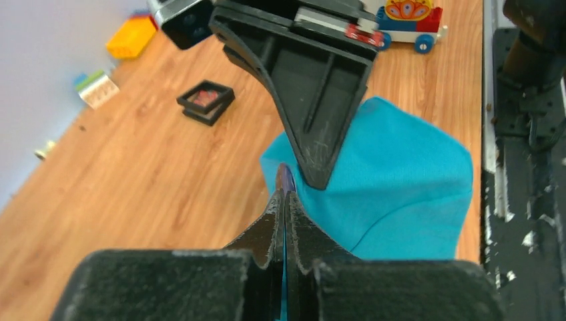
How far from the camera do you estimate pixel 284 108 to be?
0.573ft

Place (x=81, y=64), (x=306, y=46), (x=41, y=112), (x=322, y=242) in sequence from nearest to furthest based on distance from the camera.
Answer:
(x=322, y=242) → (x=306, y=46) → (x=41, y=112) → (x=81, y=64)

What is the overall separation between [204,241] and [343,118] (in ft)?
0.902

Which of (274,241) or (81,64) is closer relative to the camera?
(274,241)

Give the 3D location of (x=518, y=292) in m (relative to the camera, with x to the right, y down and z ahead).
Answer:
(0.219, 0.123, 0.271)

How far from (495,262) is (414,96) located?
0.235 m

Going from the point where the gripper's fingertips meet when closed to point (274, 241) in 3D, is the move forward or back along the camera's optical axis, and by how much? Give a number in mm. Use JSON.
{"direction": "back", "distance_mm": 64}

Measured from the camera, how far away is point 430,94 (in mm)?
411

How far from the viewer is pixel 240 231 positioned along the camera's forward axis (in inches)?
14.52

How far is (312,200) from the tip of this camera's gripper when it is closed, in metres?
0.036

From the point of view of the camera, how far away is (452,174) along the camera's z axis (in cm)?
19.1

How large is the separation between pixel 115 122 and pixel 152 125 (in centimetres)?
9.0

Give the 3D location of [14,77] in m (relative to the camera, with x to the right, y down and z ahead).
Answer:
(-0.479, -0.149, 0.500)

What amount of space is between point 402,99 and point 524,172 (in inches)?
6.83

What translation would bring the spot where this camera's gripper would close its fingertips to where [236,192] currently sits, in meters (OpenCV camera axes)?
(-0.070, 0.022, 0.251)

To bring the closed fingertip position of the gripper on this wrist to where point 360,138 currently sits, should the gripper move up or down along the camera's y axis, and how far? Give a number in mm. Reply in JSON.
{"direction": "up", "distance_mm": 34}

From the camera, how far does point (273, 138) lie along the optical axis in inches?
17.04

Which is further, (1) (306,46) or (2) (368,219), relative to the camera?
(2) (368,219)

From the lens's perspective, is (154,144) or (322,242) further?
(154,144)

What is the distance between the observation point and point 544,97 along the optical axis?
14.07 inches

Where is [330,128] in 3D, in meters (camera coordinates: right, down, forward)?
(0.026, -0.021, 0.175)

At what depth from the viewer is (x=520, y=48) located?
0.347 metres

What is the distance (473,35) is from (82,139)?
702 mm

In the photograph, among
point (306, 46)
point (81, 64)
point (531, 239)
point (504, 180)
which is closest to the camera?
point (306, 46)

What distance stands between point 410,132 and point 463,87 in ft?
0.893

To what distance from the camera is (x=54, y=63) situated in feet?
1.808

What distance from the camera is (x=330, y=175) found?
0.577ft
